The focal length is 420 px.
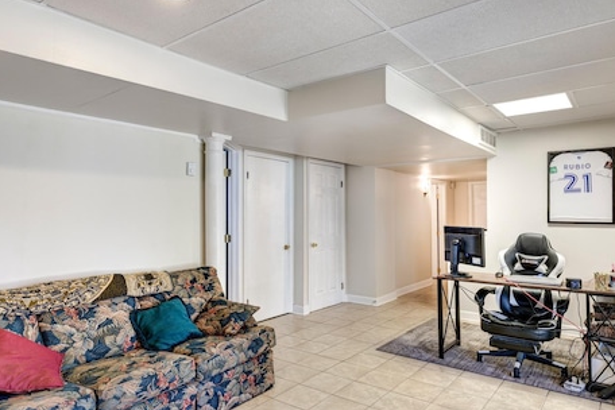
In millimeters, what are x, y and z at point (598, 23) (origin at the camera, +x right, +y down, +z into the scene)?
(1558, -973, 2219)

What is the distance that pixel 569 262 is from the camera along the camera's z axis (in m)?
4.76

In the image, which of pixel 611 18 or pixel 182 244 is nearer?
pixel 611 18

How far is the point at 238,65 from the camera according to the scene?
9.27ft

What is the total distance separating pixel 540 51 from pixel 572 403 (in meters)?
2.51

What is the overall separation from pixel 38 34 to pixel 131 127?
5.22 ft

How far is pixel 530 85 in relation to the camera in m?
3.27

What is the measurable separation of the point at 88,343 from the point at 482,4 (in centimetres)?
310

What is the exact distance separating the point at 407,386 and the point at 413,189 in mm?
4521

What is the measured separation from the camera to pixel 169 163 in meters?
3.94

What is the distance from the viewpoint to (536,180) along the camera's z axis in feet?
16.3

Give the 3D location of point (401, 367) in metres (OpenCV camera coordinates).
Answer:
(0.85, 1.47, 3.83)

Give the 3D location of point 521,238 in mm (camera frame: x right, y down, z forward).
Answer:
(2117, 324, 4150)

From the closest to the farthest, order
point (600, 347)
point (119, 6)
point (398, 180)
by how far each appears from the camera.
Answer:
point (119, 6), point (600, 347), point (398, 180)

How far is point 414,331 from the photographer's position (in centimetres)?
497

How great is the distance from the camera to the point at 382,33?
2342mm

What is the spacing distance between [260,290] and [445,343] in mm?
2276

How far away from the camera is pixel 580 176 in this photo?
15.4 feet

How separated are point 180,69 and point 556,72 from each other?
2.61 metres

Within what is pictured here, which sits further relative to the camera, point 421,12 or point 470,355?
point 470,355

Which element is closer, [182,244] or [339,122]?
[339,122]

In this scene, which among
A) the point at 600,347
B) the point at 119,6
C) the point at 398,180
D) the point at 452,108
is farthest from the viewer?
the point at 398,180

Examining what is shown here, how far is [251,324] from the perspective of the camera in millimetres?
3352
